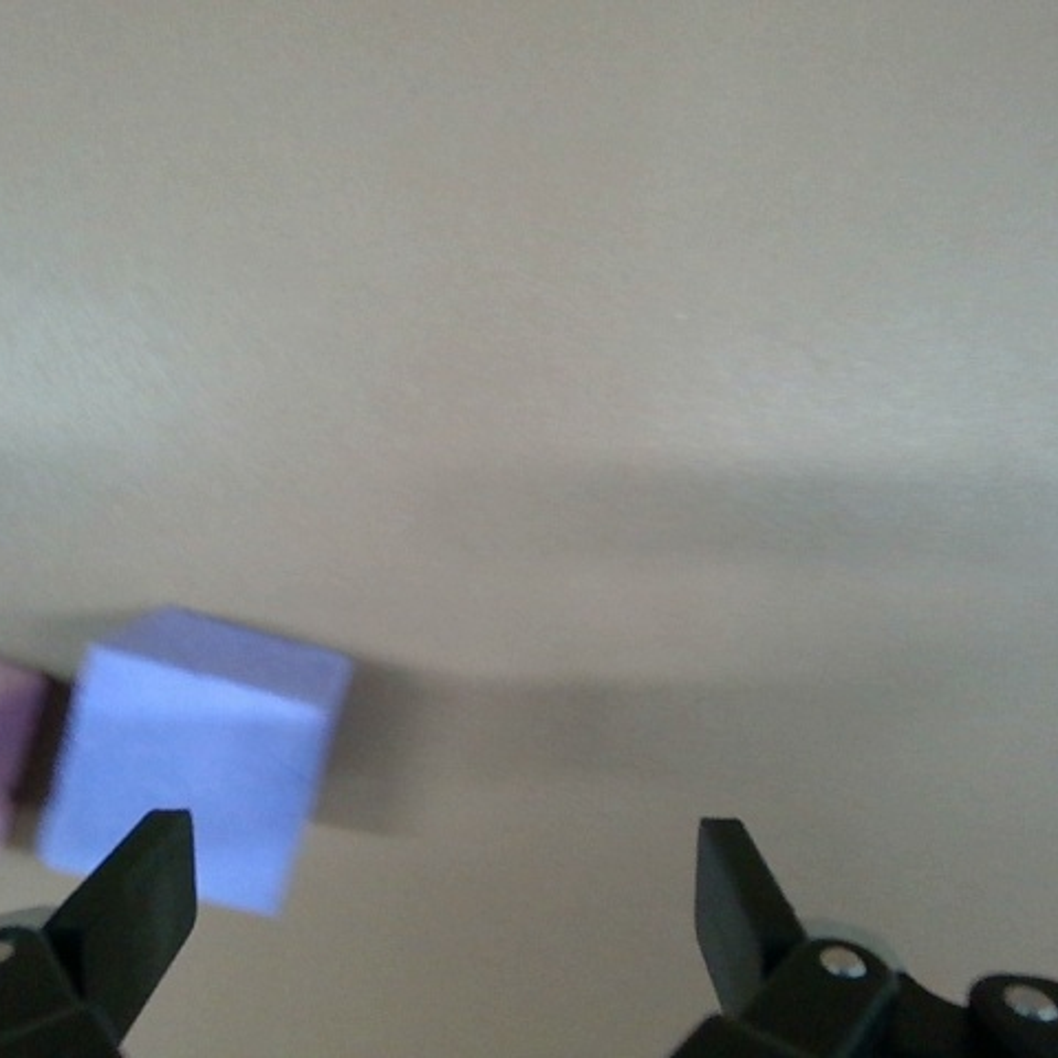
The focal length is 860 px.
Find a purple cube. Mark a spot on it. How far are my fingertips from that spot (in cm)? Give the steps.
Where the fingertips would meet: at (447, 861), depth ~ 16.4 cm
Purple cube: at (186, 748), depth ~ 22.1 cm
Forward = object depth - fingertip depth = 22.1 - 16.4 = 5.7 cm
Right of the fingertips ~ -7.1 cm
Down from the fingertips ~ -0.8 cm
Total distance = sqrt(forward**2 + right**2 + down**2) = sqrt(5.7**2 + (-7.1)**2 + (-0.8)**2) = 9.1 cm
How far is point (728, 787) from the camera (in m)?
0.297
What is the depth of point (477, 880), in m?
0.293
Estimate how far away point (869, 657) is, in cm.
29.7
